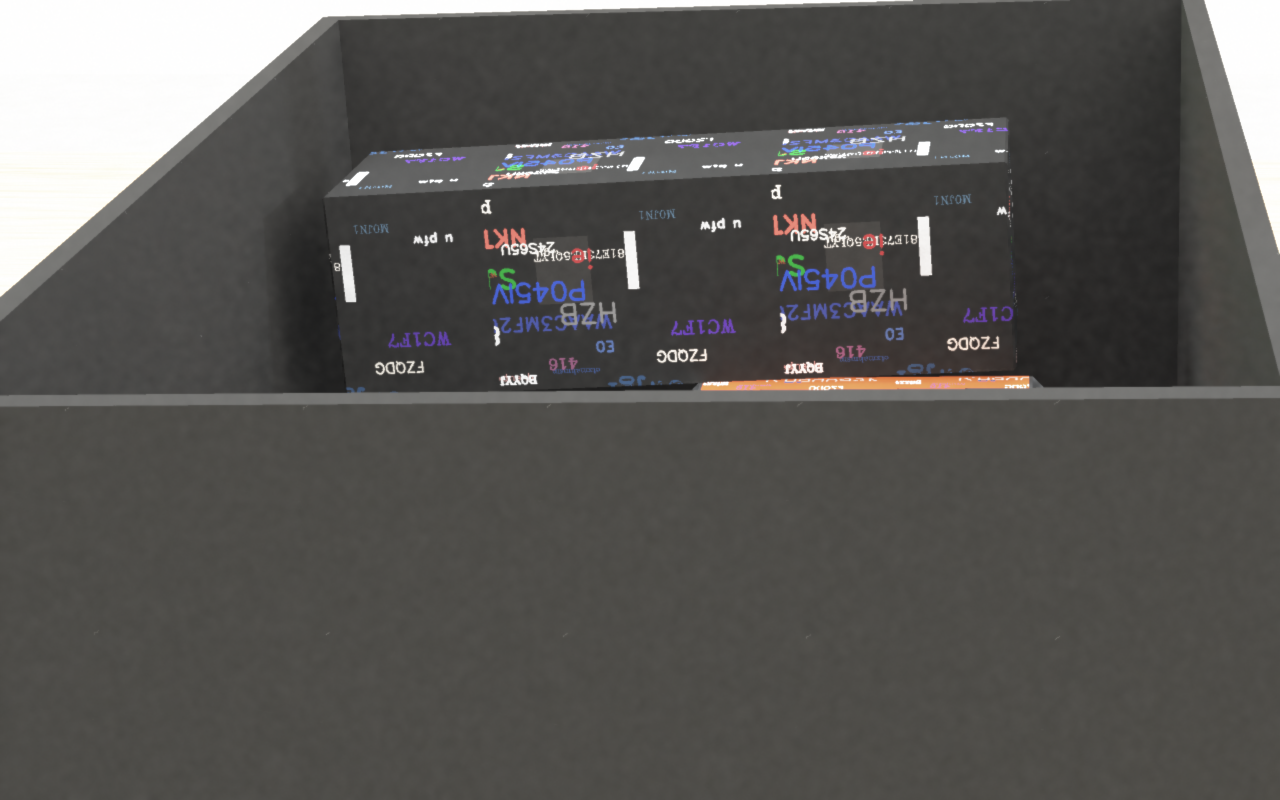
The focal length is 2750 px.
How far is the box at (677, 259) away from the surface at (1273, 205)? Report lengths in centimeters. Return JSON. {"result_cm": 52.5}
Tell which is farther away: the box at (677, 259) or the surface at (1273, 205). Return JSON. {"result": "surface at (1273, 205)"}
Relative to the camera, is the surface at (265, 108) nearer than the surface at (696, 437)? Return JSON. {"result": false}
